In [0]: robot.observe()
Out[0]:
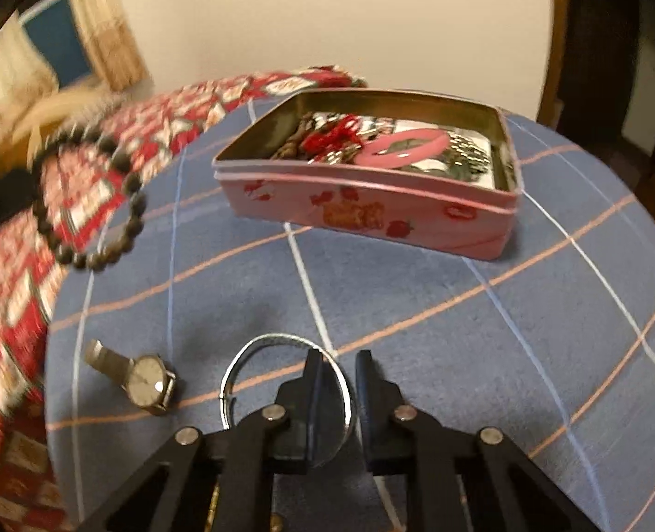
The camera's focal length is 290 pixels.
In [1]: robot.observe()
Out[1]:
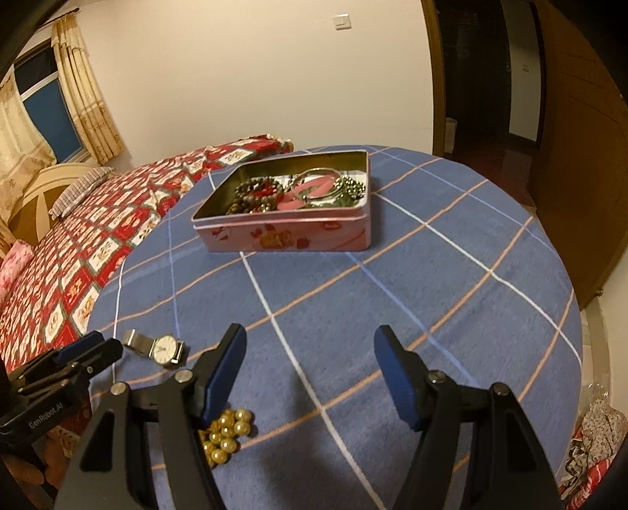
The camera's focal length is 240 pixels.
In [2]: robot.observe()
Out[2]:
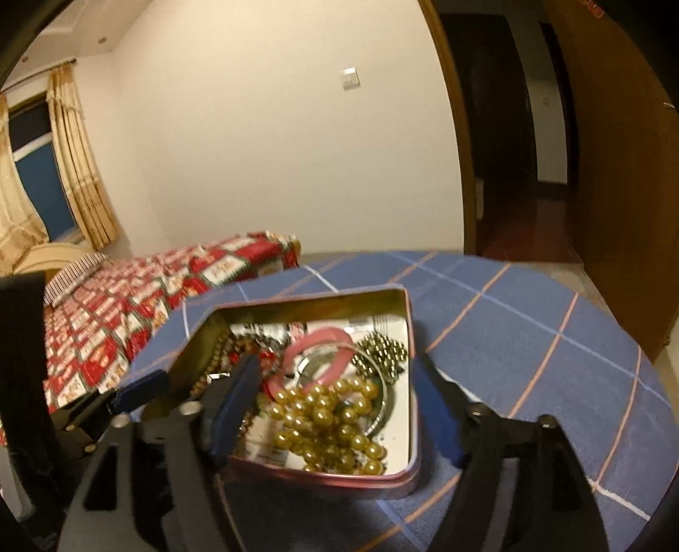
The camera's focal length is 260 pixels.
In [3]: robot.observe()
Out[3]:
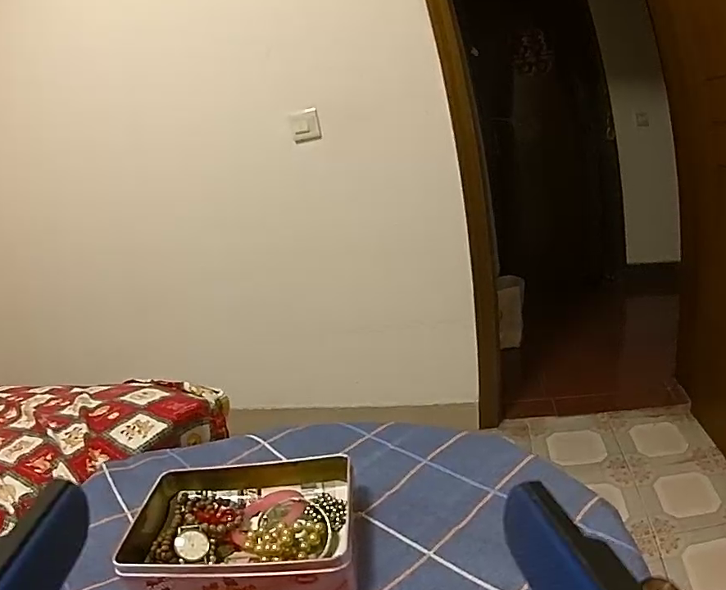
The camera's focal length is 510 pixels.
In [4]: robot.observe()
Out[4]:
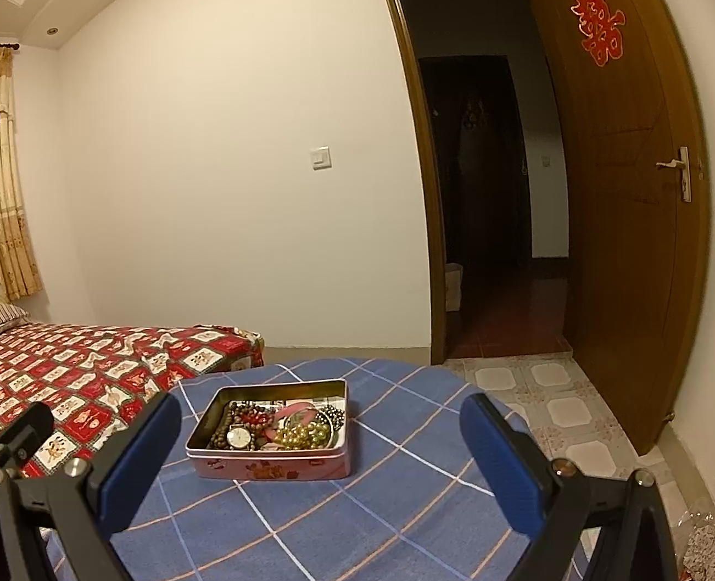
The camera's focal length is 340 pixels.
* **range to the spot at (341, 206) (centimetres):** 148
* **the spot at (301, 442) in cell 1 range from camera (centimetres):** 12
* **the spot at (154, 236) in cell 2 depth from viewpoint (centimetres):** 191
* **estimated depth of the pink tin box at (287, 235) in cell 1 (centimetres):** 23
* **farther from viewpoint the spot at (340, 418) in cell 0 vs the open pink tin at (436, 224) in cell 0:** open pink tin at (436, 224) in cell 0
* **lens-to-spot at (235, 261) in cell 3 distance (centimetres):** 160
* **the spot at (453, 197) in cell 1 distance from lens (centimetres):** 25
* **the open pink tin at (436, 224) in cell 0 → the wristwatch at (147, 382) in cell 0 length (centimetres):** 18
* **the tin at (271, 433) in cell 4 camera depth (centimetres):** 41
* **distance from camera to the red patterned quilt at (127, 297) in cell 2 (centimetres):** 48
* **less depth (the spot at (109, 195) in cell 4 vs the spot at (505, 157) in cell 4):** spot at (109, 195) in cell 4
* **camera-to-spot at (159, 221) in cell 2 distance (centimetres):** 188
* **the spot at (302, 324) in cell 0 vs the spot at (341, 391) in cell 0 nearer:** spot at (341, 391) in cell 0
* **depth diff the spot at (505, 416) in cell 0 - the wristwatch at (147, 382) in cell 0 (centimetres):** -3
